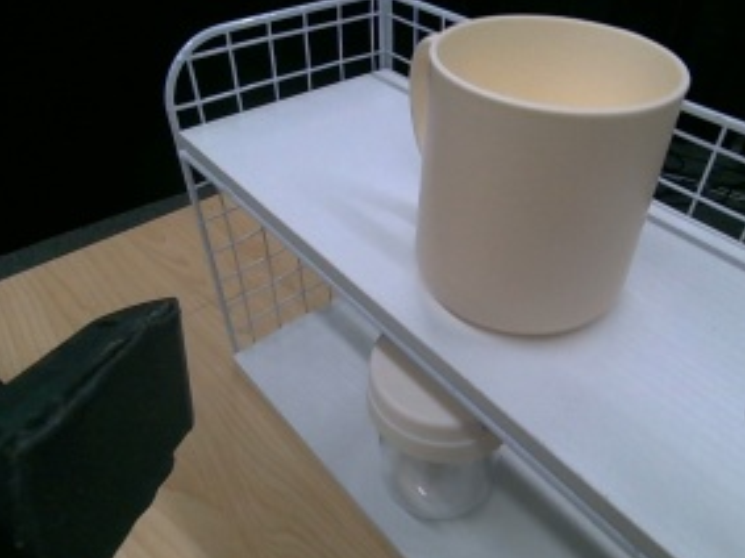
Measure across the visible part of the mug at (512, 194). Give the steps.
Actual span ≈ 11.8 cm
Endpoints: (471, 322), (569, 19)
Apparent span = sqrt((569 - 471)^2 + (322 - 19)^2) = 318 px
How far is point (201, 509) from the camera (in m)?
0.36
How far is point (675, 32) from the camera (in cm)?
158.0
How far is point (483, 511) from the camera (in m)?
0.35
